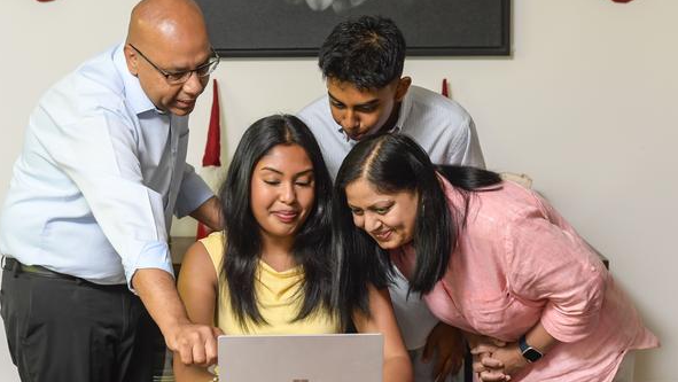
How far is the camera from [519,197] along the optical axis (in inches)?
79.4

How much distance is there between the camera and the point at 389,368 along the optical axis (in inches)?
76.6

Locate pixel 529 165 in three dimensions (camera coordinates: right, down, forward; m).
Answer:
(0.60, -0.08, 3.23)

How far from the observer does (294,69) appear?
314cm

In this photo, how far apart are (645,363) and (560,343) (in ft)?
4.40

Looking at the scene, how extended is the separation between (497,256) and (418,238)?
160 millimetres

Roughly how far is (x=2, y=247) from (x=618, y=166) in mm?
1919

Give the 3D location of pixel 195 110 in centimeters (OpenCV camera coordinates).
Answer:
(-45, -25, 319)

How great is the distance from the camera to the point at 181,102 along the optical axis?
2.04 metres

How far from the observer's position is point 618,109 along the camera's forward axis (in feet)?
10.5

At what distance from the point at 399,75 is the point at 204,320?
66 centimetres

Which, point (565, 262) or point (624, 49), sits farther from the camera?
point (624, 49)

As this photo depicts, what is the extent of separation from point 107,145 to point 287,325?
0.51 m

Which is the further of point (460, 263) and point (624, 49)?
point (624, 49)

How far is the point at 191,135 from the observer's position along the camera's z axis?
10.5 ft

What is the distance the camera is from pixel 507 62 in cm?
316

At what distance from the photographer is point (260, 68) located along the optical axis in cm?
315

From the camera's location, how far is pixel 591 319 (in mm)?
2076

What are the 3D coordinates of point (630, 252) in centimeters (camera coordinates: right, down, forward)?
(93, 20, 331)

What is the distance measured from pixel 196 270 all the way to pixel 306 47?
3.83 ft
